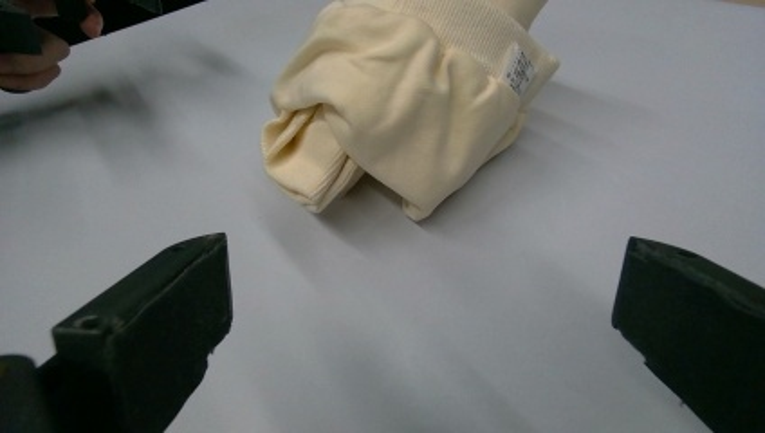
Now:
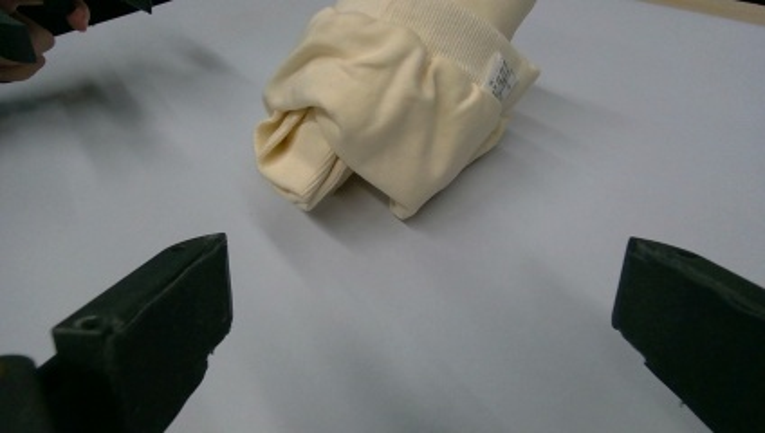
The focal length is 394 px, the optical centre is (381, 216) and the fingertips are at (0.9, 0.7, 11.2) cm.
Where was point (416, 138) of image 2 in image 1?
[430, 134]
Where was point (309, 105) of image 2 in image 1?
[317, 102]
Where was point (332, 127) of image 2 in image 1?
[342, 124]
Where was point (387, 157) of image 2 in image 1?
[399, 156]
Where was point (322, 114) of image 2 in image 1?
[330, 112]
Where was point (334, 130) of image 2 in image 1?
[344, 128]
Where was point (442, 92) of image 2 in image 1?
[457, 86]
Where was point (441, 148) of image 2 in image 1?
[456, 145]
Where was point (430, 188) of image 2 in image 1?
[445, 188]
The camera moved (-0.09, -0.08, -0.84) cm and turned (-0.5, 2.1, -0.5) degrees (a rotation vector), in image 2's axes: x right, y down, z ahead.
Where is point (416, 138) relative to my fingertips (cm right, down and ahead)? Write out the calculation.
In image 1: (430, 134)
Lens distortion: small
Corrected for the turn = (430, 134) rotated by (0.5, -2.1, 0.5) degrees = (416, 131)
Parallax in y = 131 − 138 = -7 px, too small to triangulate
Depth by eye ≈ 16.9 cm
Right of the camera = (x − centre x) × depth ÷ focal length = (416 − 381) × 16.9 ÷ 394 = 1.5 cm
Down from the camera = (y − centre y) × depth ÷ focal length = (138 − 216) × 16.9 ÷ 394 = -3.3 cm
Offset = (right, down, depth) − fingertips = (1.5, -3.3, 16.9) − (0.9, 0.7, 11.2) = (0.6, -4.0, 5.7) cm
Between the fingers? no
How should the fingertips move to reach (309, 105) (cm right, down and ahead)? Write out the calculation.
In image 1: (317, 102)
Lens distortion: small
Corrected for the turn = (317, 102) rotated by (0.5, -2.1, 0.5) degrees = (303, 97)
Parallax in y = 97 − 105 = -8 px, too small to triangulate
Depth by eye ≈ 16.8 cm
Right of the camera = (x − centre x) × depth ÷ focal length = (309 − 381) × 16.8 ÷ 394 = -3.1 cm
Down from the camera = (y − centre y) × depth ÷ focal length = (105 − 216) × 16.8 ÷ 394 = -4.7 cm
Offset = (right, down, depth) − fingertips = (-3.1, -4.7, 16.8) − (0.9, 0.7, 11.2) = (-4.0, -5.4, 5.6) cm
Between the fingers? no
